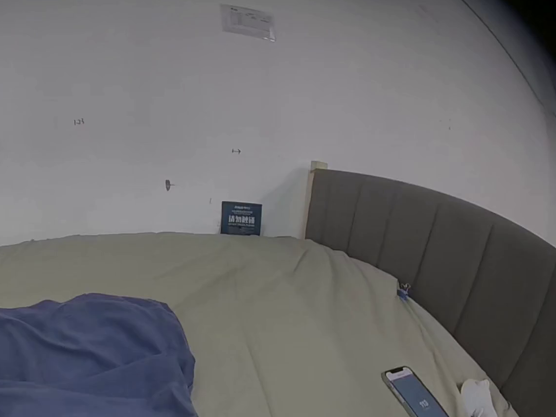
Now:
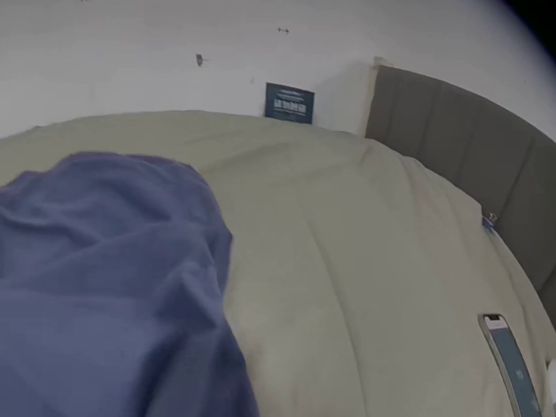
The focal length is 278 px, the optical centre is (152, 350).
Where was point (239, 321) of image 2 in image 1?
[200, 408]
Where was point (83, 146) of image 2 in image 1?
[82, 274]
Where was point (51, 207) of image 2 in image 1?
[78, 335]
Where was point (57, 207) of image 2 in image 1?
[82, 336]
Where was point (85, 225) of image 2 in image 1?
[104, 351]
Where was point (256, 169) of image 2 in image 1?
[211, 299]
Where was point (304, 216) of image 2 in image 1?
[242, 335]
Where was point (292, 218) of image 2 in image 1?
[234, 338]
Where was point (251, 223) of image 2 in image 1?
[207, 345]
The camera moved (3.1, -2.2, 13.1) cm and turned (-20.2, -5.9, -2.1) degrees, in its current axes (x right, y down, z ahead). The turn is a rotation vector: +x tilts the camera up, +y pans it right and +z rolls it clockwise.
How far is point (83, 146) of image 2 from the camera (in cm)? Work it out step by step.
Match in image 1: (82, 274)
Lens distortion: too large to triangulate
Depth by eye ≈ 40.0 cm
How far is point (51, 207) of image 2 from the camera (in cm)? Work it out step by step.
Match in image 1: (78, 335)
Lens distortion: too large to triangulate
Depth by eye ≈ 22.2 cm
